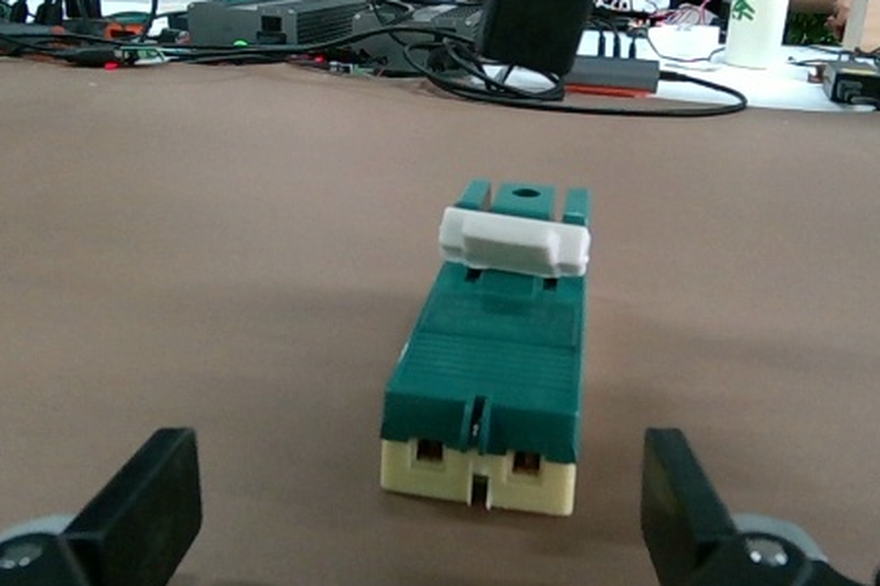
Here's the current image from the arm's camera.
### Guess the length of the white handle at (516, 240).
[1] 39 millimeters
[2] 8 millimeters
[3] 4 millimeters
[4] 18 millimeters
[1] 39 millimeters

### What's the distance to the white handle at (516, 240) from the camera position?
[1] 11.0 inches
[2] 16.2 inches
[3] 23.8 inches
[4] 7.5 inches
[4] 7.5 inches

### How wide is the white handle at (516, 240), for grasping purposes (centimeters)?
1.4 centimeters.

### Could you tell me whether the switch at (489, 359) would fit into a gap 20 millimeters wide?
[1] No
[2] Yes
[1] No

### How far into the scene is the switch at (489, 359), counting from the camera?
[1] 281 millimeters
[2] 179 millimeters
[2] 179 millimeters

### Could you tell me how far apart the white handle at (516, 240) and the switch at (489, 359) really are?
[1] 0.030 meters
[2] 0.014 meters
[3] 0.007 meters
[1] 0.030 meters

